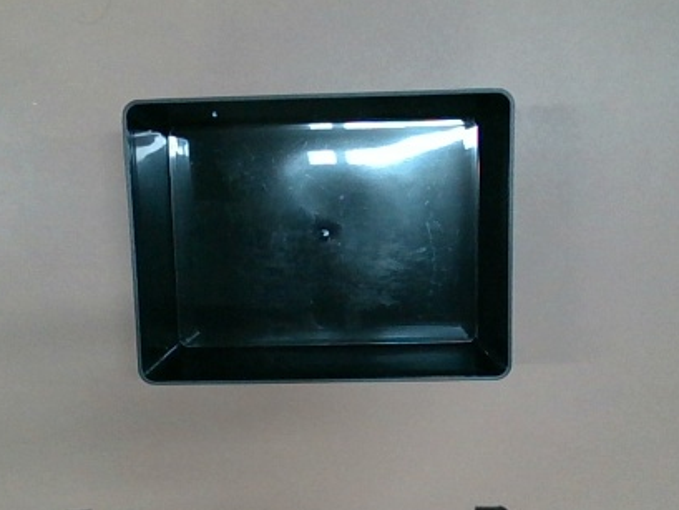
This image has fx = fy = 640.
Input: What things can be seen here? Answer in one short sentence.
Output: There is an empty black tray on a plain surface, and a bit of something dark at the bottom edge.
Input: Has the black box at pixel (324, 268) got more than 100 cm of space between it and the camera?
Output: Nope.
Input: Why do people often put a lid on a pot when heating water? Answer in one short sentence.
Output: A lid keeps heat in, so the water boils sooner.
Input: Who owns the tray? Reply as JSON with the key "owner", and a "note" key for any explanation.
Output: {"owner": null, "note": "The photo doesn't show who owns the tray, so I can't tell."}
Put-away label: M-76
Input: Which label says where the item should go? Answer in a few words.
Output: Label M-76
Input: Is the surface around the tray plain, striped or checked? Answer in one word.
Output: Plain
